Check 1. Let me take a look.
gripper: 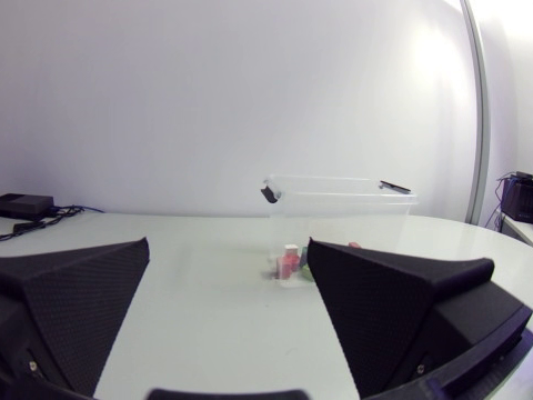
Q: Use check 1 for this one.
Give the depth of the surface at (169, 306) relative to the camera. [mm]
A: roughly 344 millimeters
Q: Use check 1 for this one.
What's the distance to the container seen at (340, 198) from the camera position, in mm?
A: roughly 381 millimeters
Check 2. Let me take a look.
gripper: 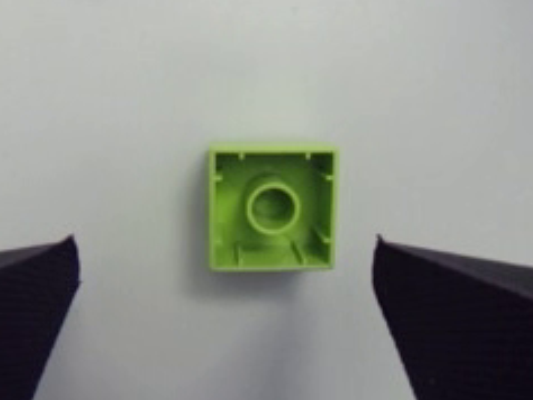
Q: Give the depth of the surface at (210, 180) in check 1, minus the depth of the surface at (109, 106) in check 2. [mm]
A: 641 millimeters
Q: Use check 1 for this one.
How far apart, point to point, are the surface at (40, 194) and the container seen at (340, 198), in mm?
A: roughly 960 millimeters
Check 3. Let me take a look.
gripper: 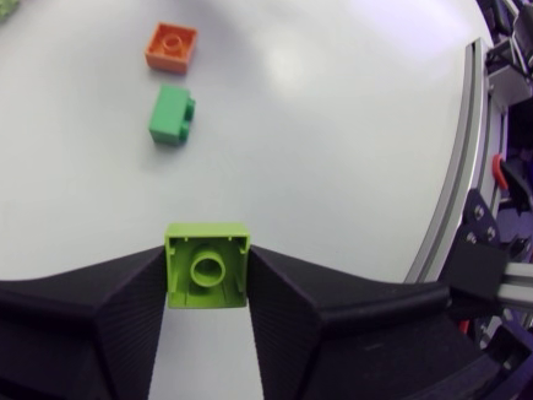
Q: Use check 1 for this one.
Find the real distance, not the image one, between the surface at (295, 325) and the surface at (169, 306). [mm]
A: roughly 191 millimeters
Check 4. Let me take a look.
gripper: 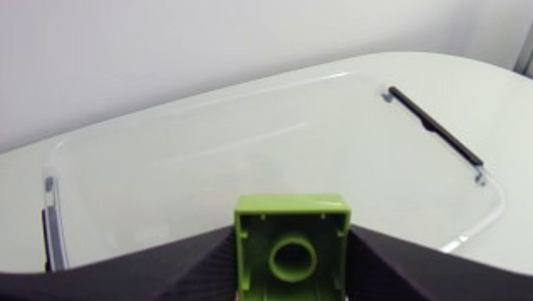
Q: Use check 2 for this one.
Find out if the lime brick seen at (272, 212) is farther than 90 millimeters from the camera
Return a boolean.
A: true
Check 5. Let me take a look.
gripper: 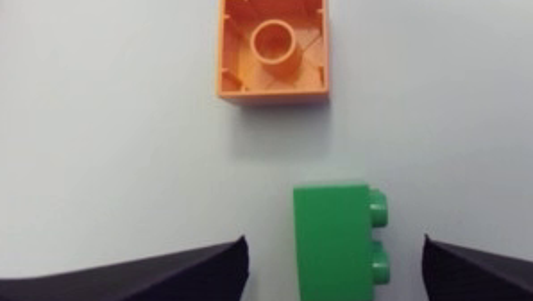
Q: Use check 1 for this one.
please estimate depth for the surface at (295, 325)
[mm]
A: roughly 335 millimeters
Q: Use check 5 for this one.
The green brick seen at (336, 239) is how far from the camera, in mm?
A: roughly 98 millimeters
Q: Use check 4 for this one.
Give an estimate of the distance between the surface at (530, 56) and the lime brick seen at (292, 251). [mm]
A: roughly 962 millimeters
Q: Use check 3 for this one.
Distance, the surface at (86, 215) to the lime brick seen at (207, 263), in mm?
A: roughly 117 millimeters
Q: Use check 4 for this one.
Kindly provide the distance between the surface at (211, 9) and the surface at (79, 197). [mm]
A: roughly 374 millimeters
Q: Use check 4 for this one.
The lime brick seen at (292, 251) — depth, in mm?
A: roughly 105 millimeters
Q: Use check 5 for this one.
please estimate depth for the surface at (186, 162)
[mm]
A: roughly 139 millimeters
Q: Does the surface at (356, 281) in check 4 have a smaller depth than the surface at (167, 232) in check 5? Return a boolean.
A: true
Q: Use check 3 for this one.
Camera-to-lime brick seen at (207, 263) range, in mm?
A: roughly 106 millimeters
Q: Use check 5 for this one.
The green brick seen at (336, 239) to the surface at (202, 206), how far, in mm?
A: roughly 55 millimeters
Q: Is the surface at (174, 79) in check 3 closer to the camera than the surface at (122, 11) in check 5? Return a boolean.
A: false
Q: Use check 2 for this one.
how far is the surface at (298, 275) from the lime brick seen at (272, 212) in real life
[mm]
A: roughly 30 millimeters
